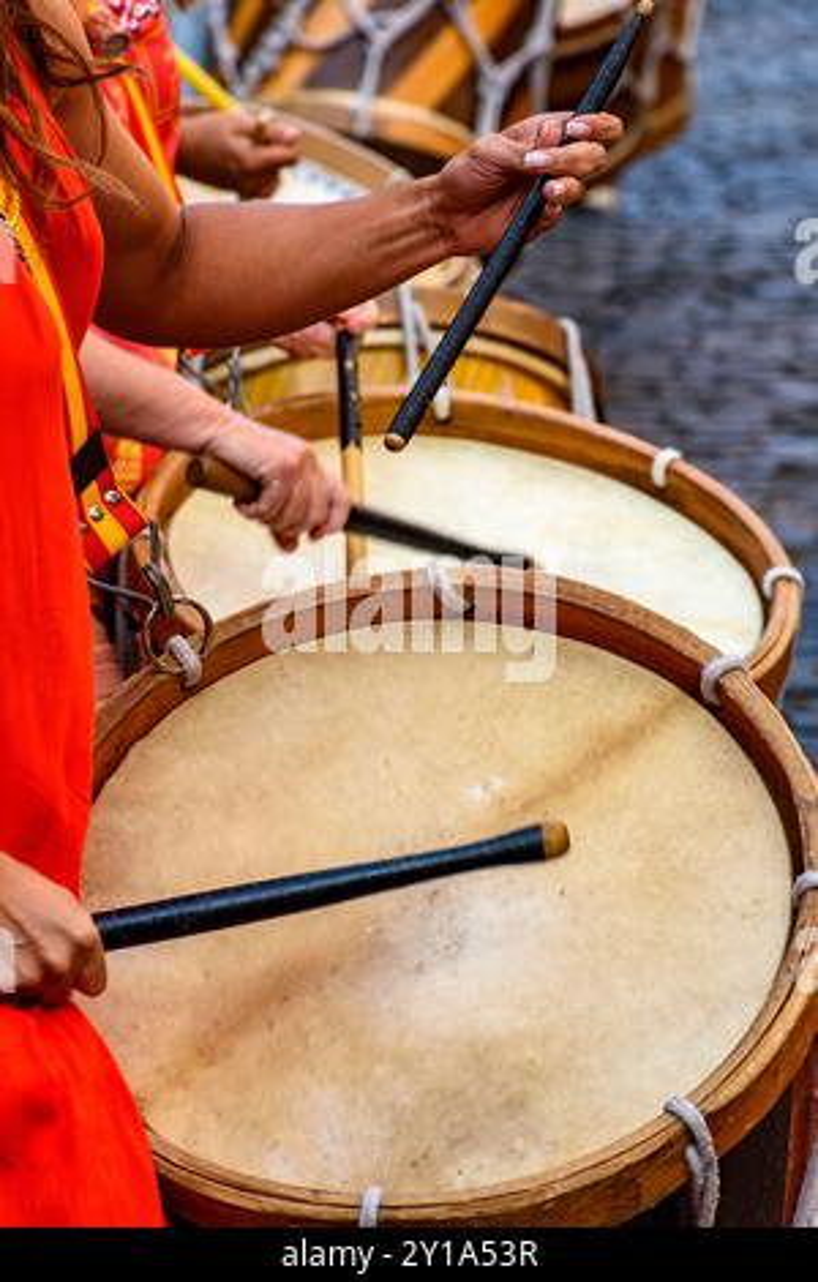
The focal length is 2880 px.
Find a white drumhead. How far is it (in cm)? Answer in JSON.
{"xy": [453, 958], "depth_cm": 170.2}
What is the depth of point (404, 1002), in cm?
168.7
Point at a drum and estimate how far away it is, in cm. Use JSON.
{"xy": [519, 508], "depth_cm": 219.7}
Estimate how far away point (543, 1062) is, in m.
1.652
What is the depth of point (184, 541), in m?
2.121
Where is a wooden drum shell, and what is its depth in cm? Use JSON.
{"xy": [568, 451], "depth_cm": 221.4}
